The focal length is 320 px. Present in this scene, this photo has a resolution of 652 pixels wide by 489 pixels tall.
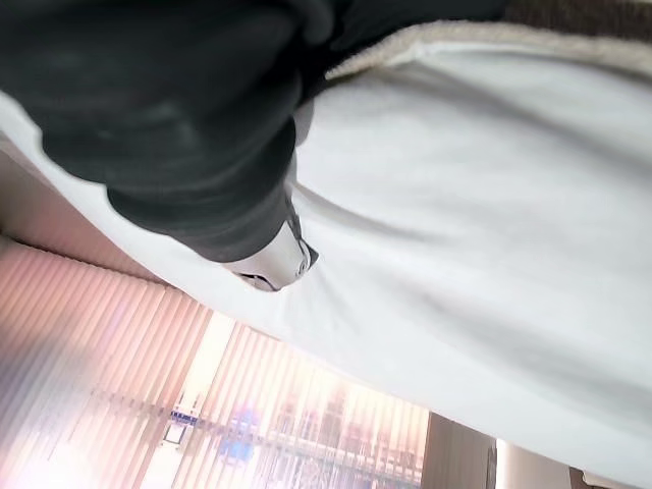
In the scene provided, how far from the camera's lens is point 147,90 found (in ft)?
0.317

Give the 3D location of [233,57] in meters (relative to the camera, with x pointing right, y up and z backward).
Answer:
(-0.024, 0.063, -0.100)

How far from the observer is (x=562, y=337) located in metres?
0.162

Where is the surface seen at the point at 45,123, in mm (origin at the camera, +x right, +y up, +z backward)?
(-93, 48, -111)

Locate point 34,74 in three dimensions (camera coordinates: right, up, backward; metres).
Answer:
(-0.082, 0.054, -0.092)

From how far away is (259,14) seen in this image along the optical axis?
9.7cm

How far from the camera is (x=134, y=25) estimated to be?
3.25 inches

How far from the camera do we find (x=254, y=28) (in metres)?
0.098

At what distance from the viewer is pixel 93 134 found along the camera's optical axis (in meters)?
0.111

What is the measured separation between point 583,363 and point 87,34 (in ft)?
0.784

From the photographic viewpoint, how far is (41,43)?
0.274 ft

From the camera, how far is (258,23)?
3.85 inches

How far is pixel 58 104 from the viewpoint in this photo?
103 mm
